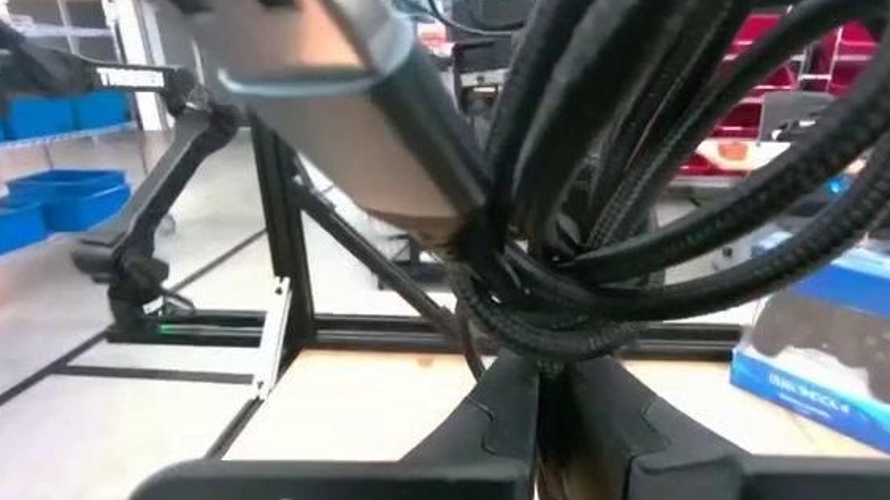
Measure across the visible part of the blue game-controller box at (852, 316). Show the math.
True size: about 18.9 cm
Opposite edges: (808, 416), (881, 254)
Apparent size = sqrt((881 - 808)^2 + (416 - 254)^2) = 178 px
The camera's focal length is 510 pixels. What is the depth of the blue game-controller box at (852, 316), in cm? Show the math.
Distance = focal length * true size / apparent size = 510 * 18.9 / 178 = 54.2 cm
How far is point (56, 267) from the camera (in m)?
3.225
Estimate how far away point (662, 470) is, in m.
0.050
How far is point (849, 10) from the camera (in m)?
0.060
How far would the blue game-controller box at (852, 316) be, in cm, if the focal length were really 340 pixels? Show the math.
Distance = focal length * true size / apparent size = 340 * 18.9 / 178 = 36.1 cm
